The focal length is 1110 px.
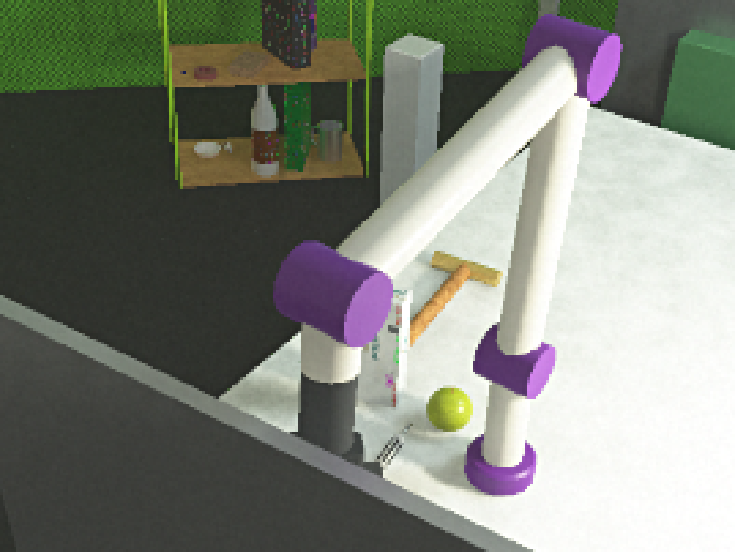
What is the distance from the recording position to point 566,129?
110.6 cm

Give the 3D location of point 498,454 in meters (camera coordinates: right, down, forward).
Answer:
(0.159, 0.215, 1.324)

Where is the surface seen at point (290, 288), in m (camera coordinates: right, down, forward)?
(-0.061, 0.010, 0.900)

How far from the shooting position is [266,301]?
9.666 feet

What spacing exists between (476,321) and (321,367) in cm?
74.8

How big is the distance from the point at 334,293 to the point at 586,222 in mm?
1084

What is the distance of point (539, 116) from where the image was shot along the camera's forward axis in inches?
40.71

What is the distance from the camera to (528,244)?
1.173 meters

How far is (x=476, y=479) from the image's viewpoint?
133.9 centimetres

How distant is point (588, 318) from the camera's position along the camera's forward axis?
1.655 metres

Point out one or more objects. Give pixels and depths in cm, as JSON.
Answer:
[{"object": "hammer", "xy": [449, 288], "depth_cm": 166.8}]

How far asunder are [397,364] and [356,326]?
54.5cm

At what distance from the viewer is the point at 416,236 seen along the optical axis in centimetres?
94.1

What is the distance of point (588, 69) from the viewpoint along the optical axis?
105.4 cm

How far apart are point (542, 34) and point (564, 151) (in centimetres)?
11.6
